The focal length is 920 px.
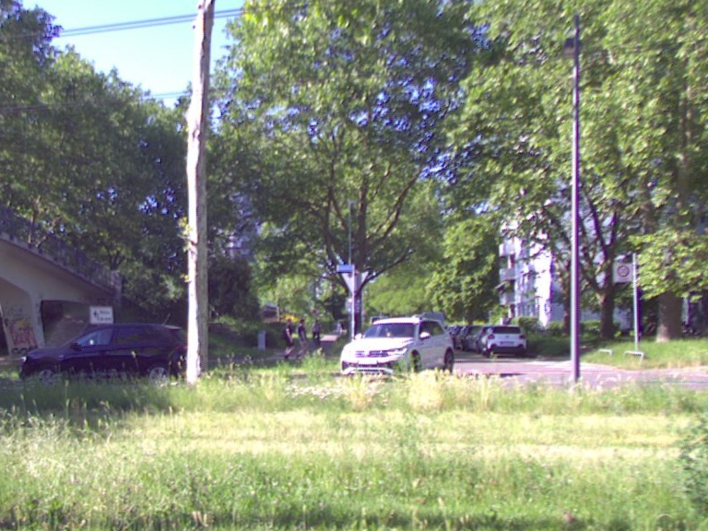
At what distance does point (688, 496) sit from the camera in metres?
6.89

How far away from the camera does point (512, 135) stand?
142 feet

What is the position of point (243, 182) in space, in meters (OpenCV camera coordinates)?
(-5.55, -4.07, 46.48)

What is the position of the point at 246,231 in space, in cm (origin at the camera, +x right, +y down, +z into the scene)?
(-637, -198, 5443)

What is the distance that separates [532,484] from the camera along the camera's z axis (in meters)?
7.06

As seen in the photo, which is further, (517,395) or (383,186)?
(383,186)

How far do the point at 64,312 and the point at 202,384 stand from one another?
3622 cm

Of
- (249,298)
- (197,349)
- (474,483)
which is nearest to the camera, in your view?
(474,483)

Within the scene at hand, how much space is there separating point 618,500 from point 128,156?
5350 cm

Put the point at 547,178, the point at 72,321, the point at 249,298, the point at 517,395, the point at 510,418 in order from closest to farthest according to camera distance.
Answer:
the point at 510,418
the point at 517,395
the point at 547,178
the point at 72,321
the point at 249,298

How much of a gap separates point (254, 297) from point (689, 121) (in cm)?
2629

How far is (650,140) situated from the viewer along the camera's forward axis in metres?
39.6

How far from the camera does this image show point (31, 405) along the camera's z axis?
14.7m

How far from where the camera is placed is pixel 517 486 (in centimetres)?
702

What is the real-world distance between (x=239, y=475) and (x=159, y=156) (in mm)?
66145

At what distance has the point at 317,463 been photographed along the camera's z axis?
25.8ft

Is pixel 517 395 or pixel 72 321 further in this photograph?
pixel 72 321

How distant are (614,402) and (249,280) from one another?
162ft

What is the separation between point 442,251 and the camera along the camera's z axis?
7993 centimetres

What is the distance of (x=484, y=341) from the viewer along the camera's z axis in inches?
1769

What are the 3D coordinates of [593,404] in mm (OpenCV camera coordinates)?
(3293, 1947, 14002)

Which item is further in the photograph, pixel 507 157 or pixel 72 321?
pixel 72 321

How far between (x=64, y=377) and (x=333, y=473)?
12.5 meters
